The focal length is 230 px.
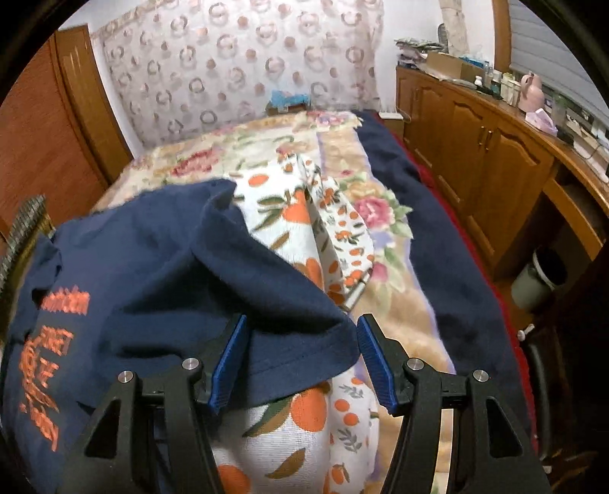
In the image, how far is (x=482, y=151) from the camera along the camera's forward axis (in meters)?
0.775

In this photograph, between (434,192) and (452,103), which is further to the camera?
(452,103)

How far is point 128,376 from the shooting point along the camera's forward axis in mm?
60

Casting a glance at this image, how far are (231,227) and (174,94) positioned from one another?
2.054m

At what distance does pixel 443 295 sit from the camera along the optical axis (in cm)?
41.5

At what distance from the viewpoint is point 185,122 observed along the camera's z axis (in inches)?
61.56

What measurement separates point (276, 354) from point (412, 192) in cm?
65.3

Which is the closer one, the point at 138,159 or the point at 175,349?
the point at 175,349

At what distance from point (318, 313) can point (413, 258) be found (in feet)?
1.417

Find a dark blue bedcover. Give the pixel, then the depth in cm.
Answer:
(449, 243), 49.0 cm

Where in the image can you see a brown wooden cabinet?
[495, 160]

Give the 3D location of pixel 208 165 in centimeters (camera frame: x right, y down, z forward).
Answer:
(-38.9, -39.5, 87.3)

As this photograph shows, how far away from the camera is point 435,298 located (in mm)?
415

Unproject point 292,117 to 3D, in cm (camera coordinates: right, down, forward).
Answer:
(-4.4, -73.4, 106.2)

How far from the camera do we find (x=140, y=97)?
1272mm

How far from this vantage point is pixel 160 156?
1045mm

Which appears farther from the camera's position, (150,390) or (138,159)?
(138,159)

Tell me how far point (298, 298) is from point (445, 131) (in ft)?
4.802

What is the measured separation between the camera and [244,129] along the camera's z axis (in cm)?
106.5
